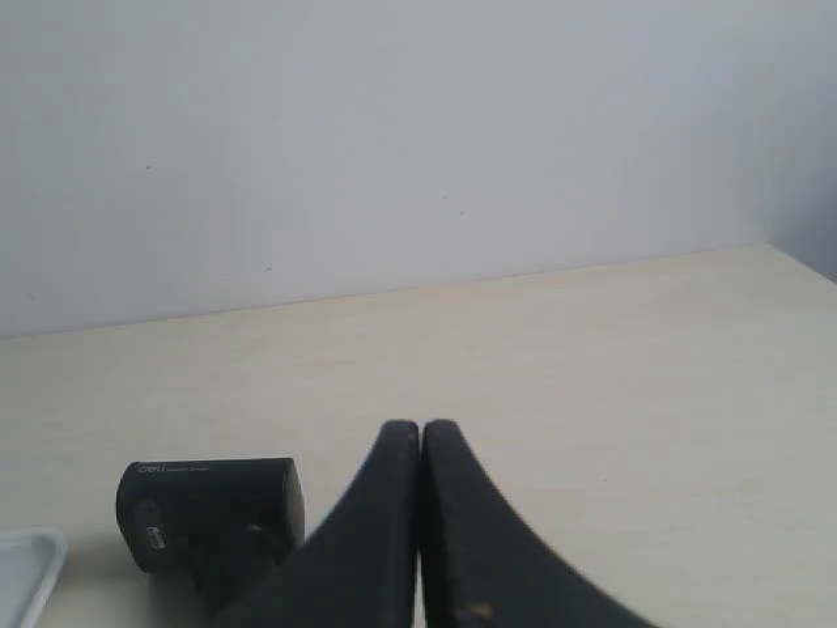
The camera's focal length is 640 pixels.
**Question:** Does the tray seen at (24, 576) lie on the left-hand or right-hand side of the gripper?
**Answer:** left

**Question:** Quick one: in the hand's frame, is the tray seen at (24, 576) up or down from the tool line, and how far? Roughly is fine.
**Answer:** down: 22 centimetres

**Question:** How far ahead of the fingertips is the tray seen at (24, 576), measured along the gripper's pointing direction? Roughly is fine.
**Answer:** 21 centimetres

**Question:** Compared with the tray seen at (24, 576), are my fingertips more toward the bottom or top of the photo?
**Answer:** top

